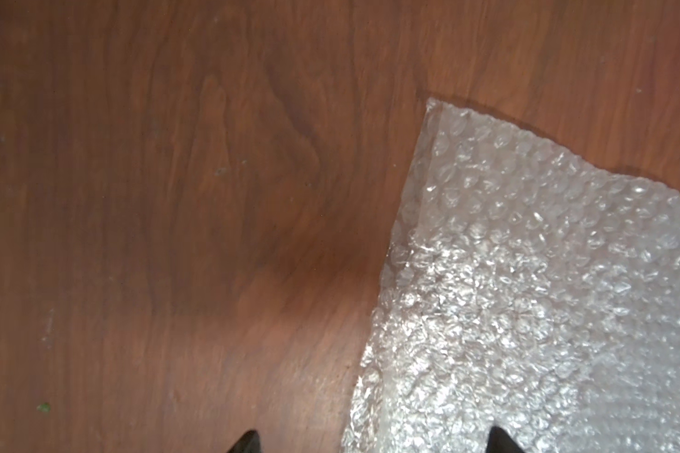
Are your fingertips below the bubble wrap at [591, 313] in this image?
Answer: yes
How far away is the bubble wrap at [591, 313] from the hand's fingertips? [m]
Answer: 0.132
